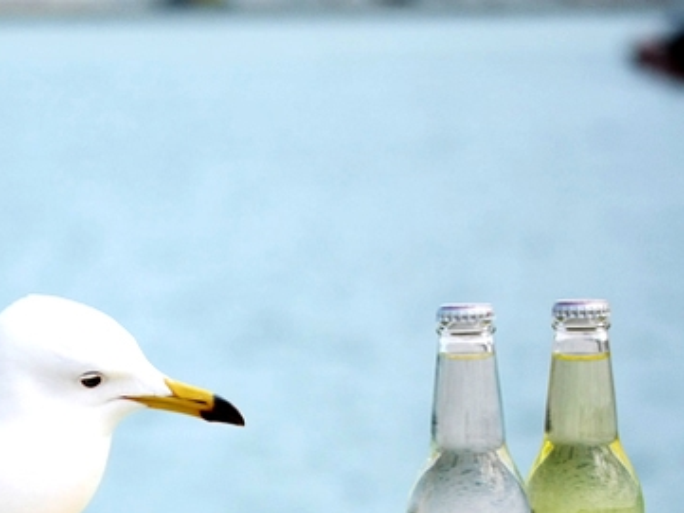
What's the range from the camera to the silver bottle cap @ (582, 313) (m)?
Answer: Looking through the camera, the silver bottle cap @ (582, 313) is about 1.43 metres away.
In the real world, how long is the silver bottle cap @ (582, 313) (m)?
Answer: The physical length of the silver bottle cap @ (582, 313) comes to roughly 0.03 metres.
